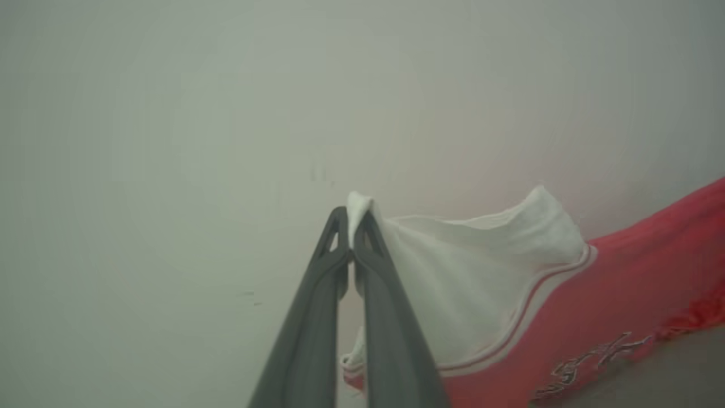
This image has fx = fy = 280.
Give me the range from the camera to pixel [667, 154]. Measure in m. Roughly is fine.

The camera is 0.32 meters from pixel [667, 154].

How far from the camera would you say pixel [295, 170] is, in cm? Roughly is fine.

The depth is 27 centimeters.

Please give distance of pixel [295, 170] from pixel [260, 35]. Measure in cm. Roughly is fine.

12 centimeters

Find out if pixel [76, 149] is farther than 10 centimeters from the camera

Yes.

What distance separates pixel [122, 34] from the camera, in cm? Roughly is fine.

It's about 23 centimeters away.

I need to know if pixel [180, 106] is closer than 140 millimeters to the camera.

No.

